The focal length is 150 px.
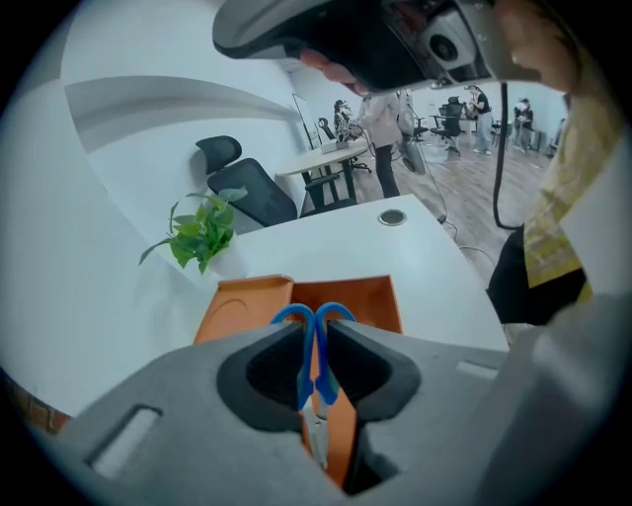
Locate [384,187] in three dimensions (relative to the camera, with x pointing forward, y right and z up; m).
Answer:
(1.294, 0.659, 0.605)

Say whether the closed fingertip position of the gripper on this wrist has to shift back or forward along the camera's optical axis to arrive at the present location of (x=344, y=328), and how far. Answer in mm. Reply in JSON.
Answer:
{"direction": "back", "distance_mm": 20}

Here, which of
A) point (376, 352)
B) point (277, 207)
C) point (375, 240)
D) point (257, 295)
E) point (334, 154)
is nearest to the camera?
point (376, 352)

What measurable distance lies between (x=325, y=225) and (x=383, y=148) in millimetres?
1177

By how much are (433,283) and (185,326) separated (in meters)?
0.529

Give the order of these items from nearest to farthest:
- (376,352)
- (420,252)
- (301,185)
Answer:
1. (376,352)
2. (420,252)
3. (301,185)

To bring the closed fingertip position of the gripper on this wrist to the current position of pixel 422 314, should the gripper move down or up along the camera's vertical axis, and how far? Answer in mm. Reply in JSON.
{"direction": "down", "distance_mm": 35}

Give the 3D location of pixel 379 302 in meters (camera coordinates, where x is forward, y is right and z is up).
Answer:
(0.191, 0.088, -0.073)

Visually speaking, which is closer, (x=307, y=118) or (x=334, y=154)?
(x=334, y=154)

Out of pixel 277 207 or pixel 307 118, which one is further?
pixel 307 118

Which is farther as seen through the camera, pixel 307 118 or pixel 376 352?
pixel 307 118

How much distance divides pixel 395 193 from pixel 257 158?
4.270 feet

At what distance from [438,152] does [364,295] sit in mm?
3382

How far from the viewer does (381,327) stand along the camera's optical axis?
17.8 cm

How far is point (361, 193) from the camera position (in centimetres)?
192.5

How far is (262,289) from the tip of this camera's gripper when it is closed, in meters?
0.122

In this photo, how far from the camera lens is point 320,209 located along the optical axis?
106.3cm

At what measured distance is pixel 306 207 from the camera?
1.868 m

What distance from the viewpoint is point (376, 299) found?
0.192 metres

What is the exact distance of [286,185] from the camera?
1.516 m

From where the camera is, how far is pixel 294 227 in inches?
16.71

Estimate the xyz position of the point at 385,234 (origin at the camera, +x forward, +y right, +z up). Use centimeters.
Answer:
(29.3, 14.5, 3.2)

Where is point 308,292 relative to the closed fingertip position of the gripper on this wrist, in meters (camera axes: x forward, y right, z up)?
(0.094, -0.018, -0.006)

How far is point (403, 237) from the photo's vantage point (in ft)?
0.890

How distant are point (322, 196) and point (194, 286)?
967 mm

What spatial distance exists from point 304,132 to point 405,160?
2.431 meters

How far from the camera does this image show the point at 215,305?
200 mm
